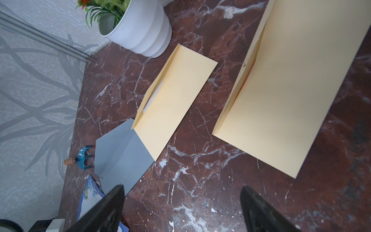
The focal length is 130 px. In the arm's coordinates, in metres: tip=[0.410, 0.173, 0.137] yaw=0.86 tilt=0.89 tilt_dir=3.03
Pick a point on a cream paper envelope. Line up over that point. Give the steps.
Cream paper envelope: at (290, 89)
Spot straight below the gripper: (229, 170)
Error right in the image: about 0.085 m
Error up in the image: about 0.099 m
Image right, in the arm's axes = (cos(yaw), sin(yaw)) = (cos(0.86), sin(0.86)) = (0.652, 0.758)
Image up, in the arm's axes = (-sin(yaw), cos(yaw)) = (-0.758, 0.652)
Move = error right * image right + error up * image up = 0.085 * (0.652, 0.758) + 0.099 * (-0.758, 0.652) = (-0.020, 0.129) m
Target = tip + move = (0.410, 0.173) + (-0.020, 0.129) = (0.390, 0.302) m
Length of the move = sqrt((-0.020)^2 + 0.129^2) = 0.131 m
Lined up before the move (within 0.02 m)? 0.131 >= 0.02, so no
